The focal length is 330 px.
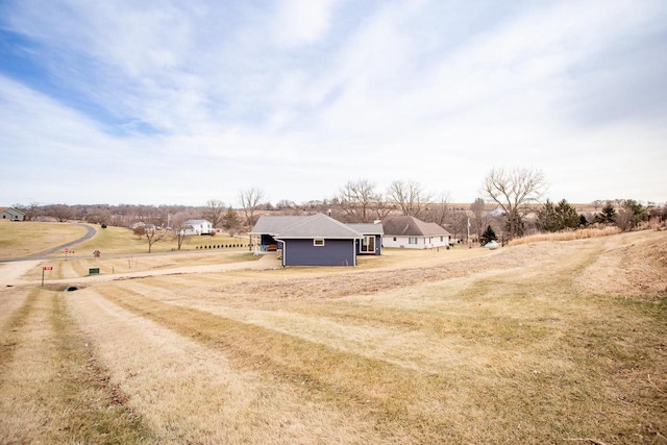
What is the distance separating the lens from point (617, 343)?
6.05 metres

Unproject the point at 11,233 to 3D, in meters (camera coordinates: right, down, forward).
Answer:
(-54.57, 1.95, 55.81)

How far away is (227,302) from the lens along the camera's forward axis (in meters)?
13.5

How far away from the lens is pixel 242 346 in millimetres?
7984

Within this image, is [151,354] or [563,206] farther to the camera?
[563,206]

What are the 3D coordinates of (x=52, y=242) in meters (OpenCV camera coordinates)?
(-47.57, 3.35, 55.69)

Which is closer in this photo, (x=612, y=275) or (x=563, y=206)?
(x=612, y=275)

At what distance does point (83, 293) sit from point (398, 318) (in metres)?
19.8

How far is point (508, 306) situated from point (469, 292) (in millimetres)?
2264

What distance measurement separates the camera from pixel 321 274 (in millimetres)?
23531

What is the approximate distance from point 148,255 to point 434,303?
4572 cm

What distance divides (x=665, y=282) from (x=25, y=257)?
5850 cm

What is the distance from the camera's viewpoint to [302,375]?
628cm

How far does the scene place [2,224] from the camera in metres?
64.4

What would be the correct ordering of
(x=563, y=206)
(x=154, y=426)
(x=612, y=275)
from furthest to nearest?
(x=563, y=206), (x=612, y=275), (x=154, y=426)

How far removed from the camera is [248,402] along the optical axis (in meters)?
5.46

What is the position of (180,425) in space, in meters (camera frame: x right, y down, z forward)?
(-2.33, 3.10, 5.01)

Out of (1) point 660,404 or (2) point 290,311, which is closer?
(1) point 660,404

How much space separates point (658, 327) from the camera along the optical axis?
251 inches

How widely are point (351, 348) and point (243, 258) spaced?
32319 mm

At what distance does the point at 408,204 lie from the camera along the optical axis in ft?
240

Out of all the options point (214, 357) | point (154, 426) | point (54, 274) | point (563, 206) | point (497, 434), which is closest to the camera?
point (497, 434)

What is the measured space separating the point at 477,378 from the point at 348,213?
2614 inches
